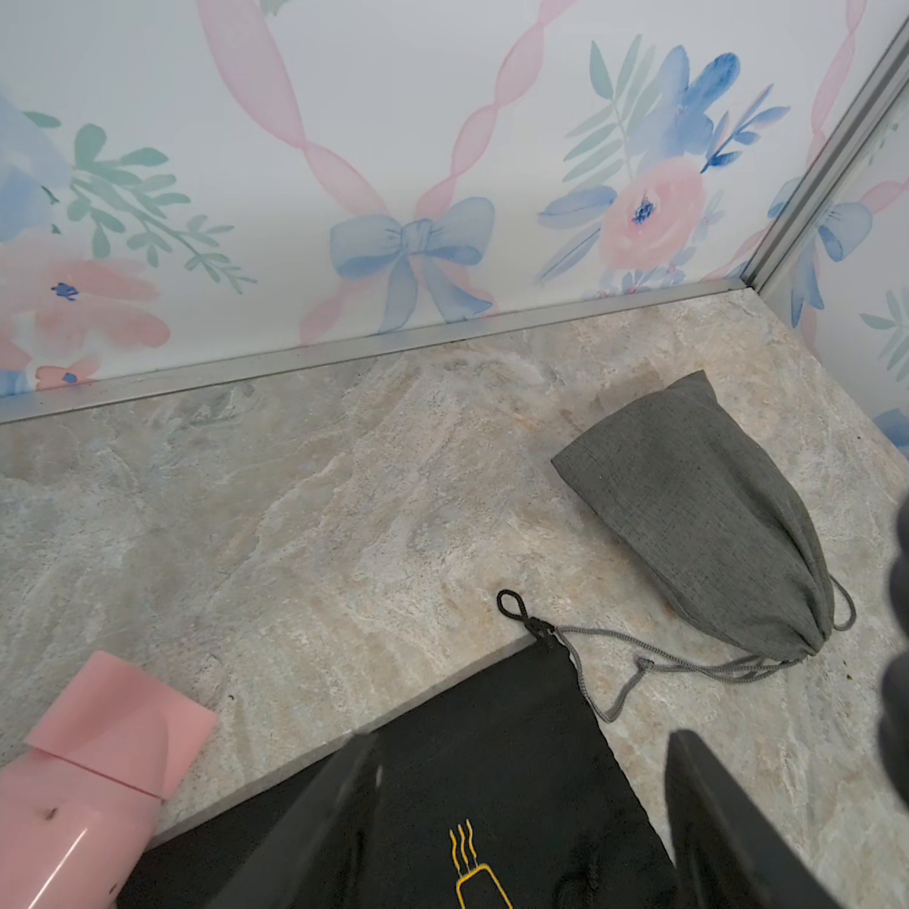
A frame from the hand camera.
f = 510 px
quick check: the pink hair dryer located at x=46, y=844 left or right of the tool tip Hmm, left.
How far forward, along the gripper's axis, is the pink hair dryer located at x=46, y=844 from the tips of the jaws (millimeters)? About 48 mm.
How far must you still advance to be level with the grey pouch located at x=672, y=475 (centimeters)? 27.5 cm more.
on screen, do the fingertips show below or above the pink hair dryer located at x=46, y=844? In the photo, the fingertips are above the pink hair dryer located at x=46, y=844.
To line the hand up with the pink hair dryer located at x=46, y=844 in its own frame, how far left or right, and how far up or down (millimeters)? It's 182 mm left and 119 mm down in the gripper's frame.
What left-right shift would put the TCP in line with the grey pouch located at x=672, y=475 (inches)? Around 4.3 in right.
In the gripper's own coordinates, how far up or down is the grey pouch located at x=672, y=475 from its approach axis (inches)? The up/down offset of the grey pouch located at x=672, y=475 from the tool axis, in the gripper's frame, is 3.6 in down.
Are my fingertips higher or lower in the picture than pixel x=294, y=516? The fingertips are lower in the picture.
